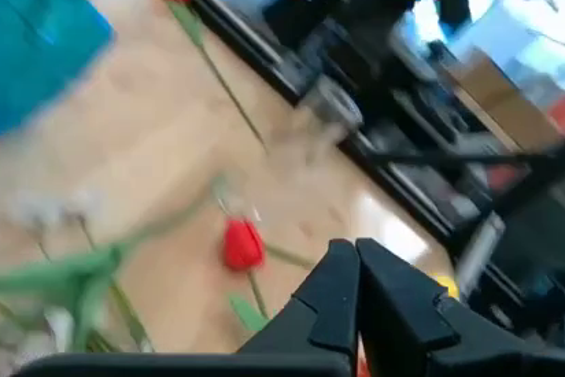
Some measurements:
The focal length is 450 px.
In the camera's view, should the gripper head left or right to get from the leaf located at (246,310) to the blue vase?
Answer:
left
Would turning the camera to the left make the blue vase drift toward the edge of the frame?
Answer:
no
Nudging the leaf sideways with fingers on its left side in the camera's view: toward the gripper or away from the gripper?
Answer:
toward the gripper
